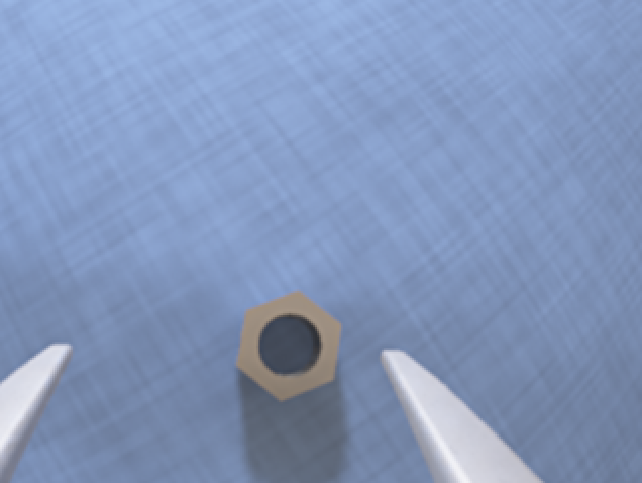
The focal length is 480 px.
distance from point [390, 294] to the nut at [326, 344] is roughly 38 mm
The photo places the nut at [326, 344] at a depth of 157 mm.
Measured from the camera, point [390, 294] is 183 mm away.
